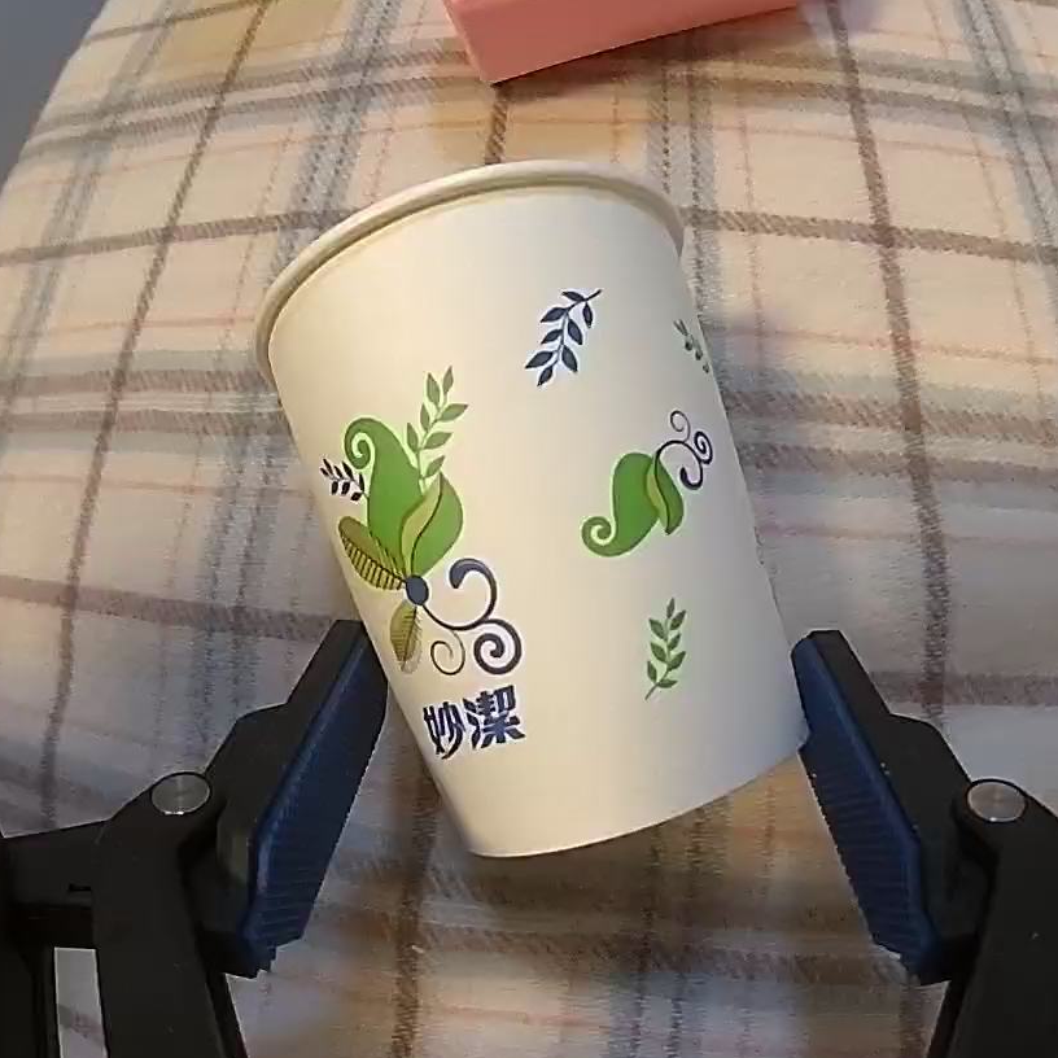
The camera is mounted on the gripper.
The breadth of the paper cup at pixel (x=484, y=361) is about 5.4 cm.
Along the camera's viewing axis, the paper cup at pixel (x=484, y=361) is 9.3 cm out.
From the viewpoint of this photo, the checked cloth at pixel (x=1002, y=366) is 15.5 cm away.
